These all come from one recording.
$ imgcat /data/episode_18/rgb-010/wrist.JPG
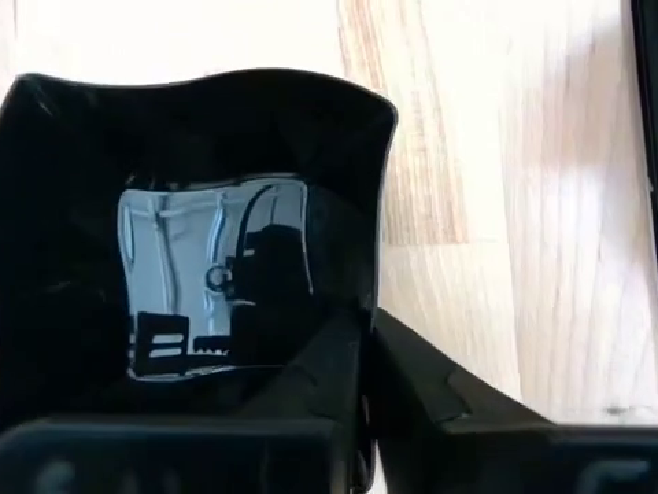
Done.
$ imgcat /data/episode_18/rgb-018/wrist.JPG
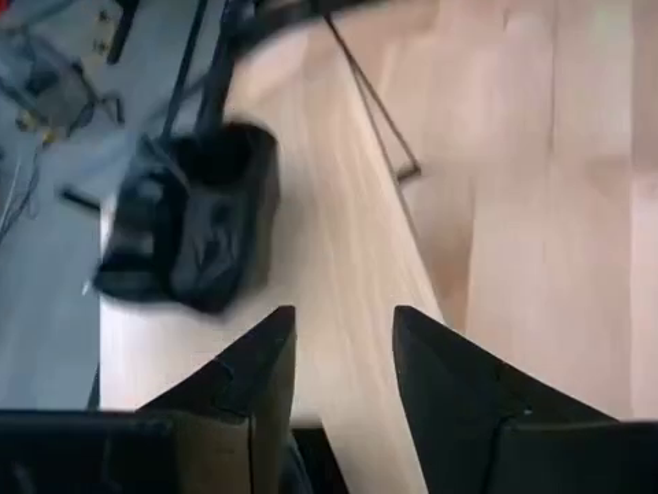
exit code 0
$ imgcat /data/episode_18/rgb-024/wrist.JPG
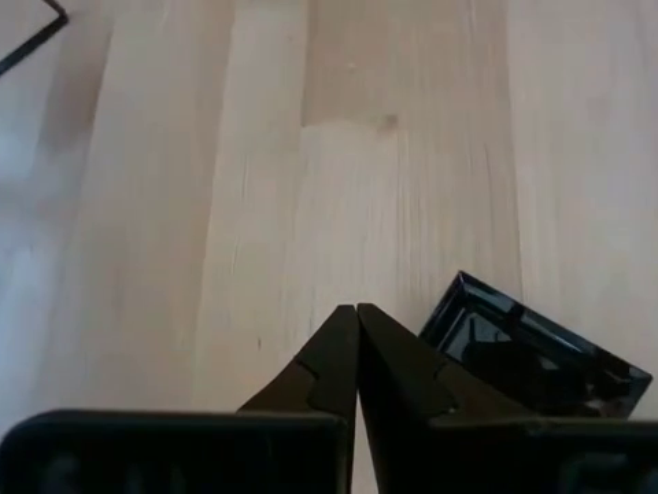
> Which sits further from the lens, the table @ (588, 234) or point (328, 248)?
point (328, 248)
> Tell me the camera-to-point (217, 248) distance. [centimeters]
21.5 cm
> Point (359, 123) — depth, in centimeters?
20.8 cm
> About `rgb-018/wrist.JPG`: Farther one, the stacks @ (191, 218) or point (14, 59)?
point (14, 59)
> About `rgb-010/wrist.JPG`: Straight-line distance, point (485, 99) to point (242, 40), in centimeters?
7.4 cm
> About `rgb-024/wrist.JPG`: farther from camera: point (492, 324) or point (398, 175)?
point (398, 175)
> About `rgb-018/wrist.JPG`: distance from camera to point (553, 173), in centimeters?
31.0 cm
